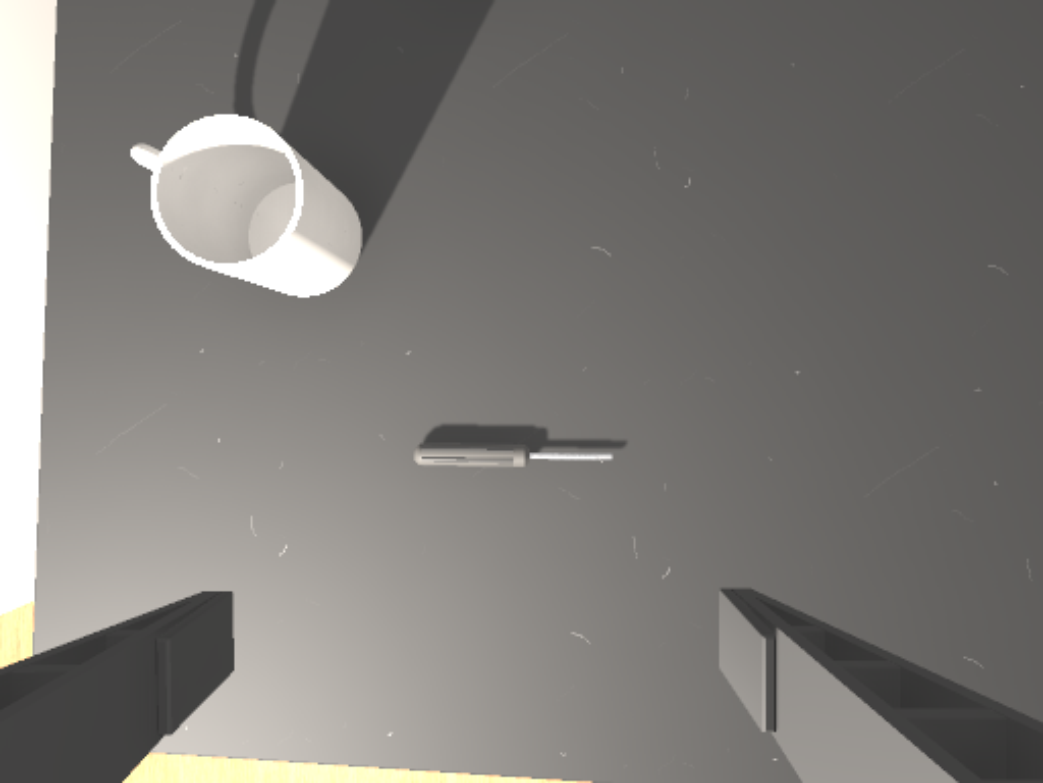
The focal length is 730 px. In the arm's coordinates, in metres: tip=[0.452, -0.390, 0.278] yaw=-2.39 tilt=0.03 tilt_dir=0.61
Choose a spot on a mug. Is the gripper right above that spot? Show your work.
Mug: at (249, 206)
Spot straight below the gripper: (521, 461)
Offset right in the image ≈ -0.164 m
Offset up in the image ≈ 0.156 m
Image right, in the arm's axes = (cos(yaw), sin(yaw)) = (cos(-2.39), sin(-2.39)) = (-0.731, -0.683)
Image up, in the arm's axes = (-sin(yaw), cos(yaw)) = (0.683, -0.731)
Move = offset right * image right + offset up * image up = -0.164 * (-0.731, -0.683) + 0.156 * (0.683, -0.731) = (0.226, -0.002) m
Goal = tip + move = (0.452, -0.390) + (0.226, -0.002) = (0.678, -0.392) m
Distance to move = sqrt(0.226^2 + (-0.002)^2) = 0.226 m
Lined up (within 0.02 m)? 0.226 >= 0.02, so no
